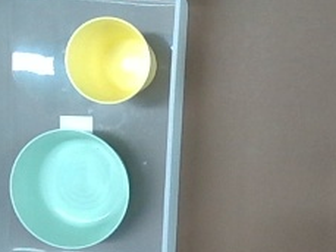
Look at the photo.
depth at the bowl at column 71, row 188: 60.4 cm
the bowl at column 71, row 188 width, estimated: 11.9 cm
